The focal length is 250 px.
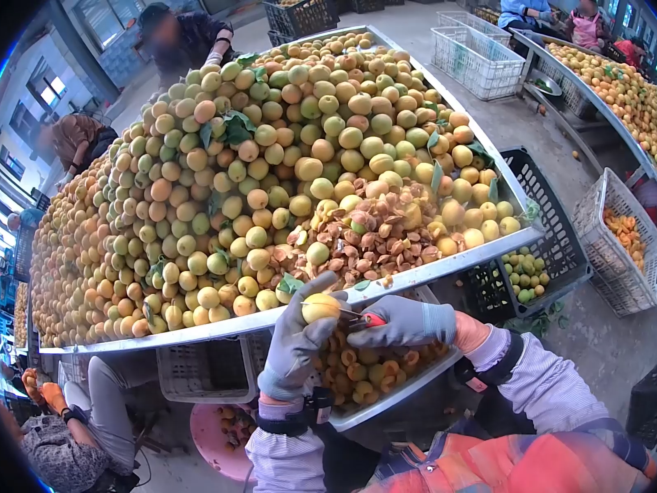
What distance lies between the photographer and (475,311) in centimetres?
70.6

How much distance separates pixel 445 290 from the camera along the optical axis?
76.2cm

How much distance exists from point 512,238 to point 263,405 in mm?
446

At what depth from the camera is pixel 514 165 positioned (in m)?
0.65

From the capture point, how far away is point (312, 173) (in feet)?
1.38

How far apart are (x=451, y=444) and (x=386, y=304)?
11.25 inches

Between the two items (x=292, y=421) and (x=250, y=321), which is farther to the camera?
(x=250, y=321)

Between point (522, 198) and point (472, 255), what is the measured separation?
0.17m

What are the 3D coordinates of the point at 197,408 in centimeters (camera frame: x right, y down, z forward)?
(-46.6, 55.8, 65.7)

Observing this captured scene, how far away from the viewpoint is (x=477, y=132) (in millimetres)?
430

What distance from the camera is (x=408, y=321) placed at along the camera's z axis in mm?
275

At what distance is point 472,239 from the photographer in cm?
36.8

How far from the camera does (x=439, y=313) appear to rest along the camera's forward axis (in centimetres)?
27.1

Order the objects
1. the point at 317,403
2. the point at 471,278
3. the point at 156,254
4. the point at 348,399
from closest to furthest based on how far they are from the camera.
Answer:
the point at 317,403 < the point at 156,254 < the point at 348,399 < the point at 471,278

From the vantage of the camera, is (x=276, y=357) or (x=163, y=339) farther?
(x=163, y=339)

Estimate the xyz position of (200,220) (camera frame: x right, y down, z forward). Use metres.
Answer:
(-0.254, -0.050, 0.451)

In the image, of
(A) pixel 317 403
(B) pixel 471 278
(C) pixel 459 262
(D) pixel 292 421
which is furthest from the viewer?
(B) pixel 471 278

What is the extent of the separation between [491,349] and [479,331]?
0.097ft

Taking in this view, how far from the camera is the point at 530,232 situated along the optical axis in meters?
0.34

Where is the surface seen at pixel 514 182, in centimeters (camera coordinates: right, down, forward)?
(35.1, -12.4, 37.4)

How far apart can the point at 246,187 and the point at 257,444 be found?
16.68 inches

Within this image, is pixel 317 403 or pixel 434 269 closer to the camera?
pixel 317 403

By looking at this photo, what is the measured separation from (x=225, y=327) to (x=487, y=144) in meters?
0.61
